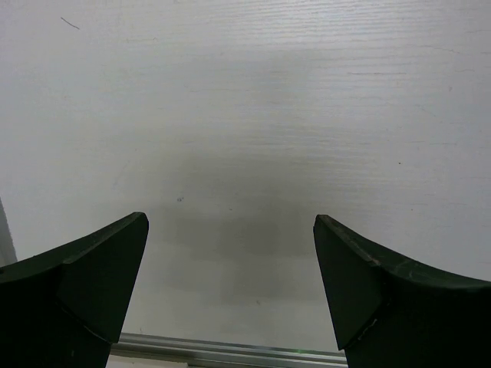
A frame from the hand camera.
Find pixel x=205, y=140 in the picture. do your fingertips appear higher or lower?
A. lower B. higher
A. lower

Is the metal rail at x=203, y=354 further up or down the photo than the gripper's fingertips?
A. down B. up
A. down

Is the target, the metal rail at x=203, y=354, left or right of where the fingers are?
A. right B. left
B. left

